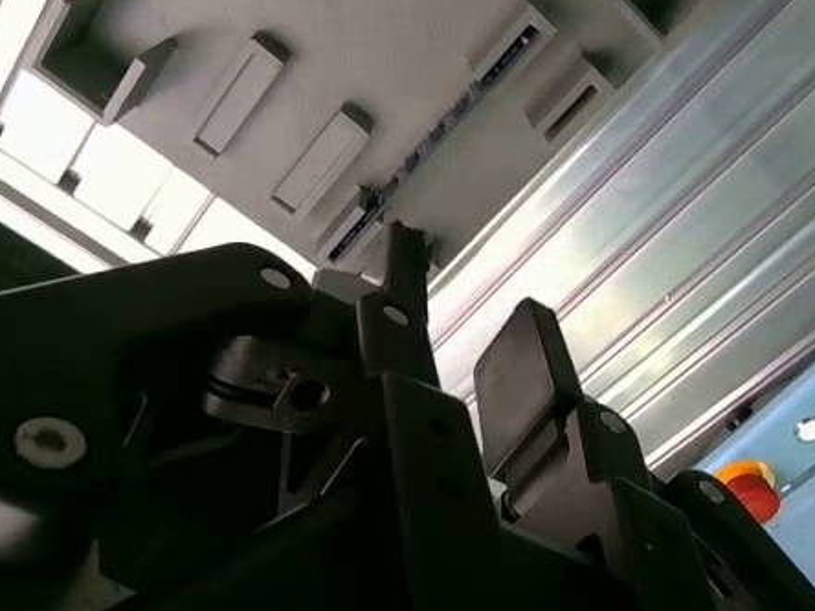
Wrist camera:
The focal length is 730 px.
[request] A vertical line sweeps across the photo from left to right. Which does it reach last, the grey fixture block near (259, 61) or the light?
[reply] the light
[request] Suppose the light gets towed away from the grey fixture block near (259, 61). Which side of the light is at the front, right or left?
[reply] right
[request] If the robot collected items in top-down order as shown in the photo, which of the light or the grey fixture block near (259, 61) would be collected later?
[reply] the light
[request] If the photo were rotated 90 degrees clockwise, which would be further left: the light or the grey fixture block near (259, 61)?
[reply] the light
